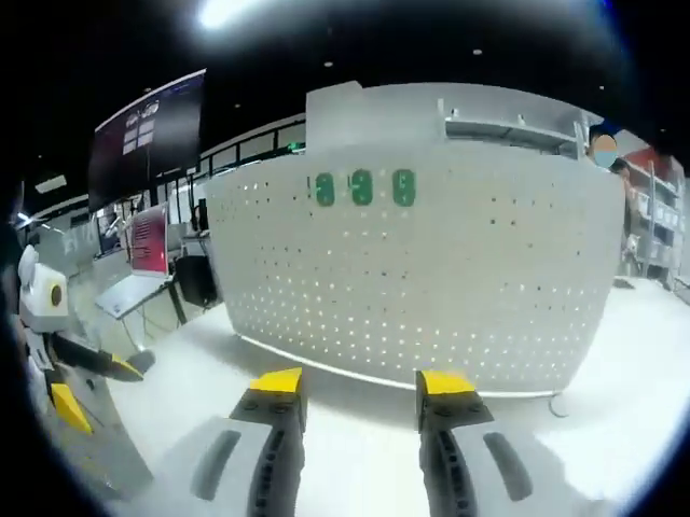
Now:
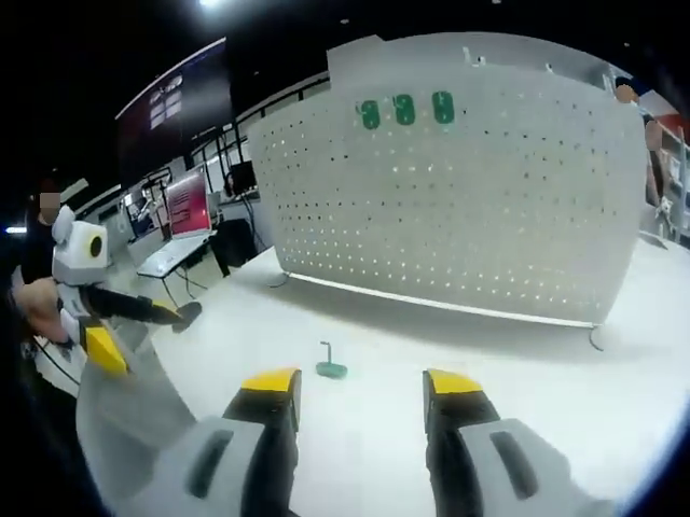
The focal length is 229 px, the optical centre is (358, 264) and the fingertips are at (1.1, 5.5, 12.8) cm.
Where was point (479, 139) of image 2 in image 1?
[441, 222]
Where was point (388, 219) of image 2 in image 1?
[340, 298]
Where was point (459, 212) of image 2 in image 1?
[415, 298]
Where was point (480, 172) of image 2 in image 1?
[440, 256]
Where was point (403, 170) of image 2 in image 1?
[357, 253]
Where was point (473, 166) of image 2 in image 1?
[433, 250]
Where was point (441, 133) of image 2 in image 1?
[400, 216]
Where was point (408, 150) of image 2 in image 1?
[362, 233]
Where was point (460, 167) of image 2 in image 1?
[419, 252]
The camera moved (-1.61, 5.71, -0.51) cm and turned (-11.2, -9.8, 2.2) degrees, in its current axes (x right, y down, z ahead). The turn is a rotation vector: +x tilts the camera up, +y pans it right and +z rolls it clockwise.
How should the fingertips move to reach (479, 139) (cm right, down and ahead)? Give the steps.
Same point in image 1: (441, 222)
Lens distortion: too large to triangulate
Estimated depth: about 22.1 cm
Right of the camera: about 14.9 cm
Down from the camera: about -15.4 cm
From the fingertips = (right, down, depth) - fingertips = (14.9, -15.4, 22.1) - (1.1, 5.5, 12.8) = (13.8, -20.9, 9.3) cm
Would closing now pinch that exact spot? no
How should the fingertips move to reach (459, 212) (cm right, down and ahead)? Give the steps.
Same point in image 1: (415, 298)
Lens distortion: too large to triangulate
Estimated depth: about 28.4 cm
Right of the camera: about 13.9 cm
Down from the camera: about -7.1 cm
From the fingertips = (right, down, depth) - fingertips = (13.9, -7.1, 28.4) - (1.1, 5.5, 12.8) = (12.8, -12.6, 15.6) cm
Would closing now pinch that exact spot? no
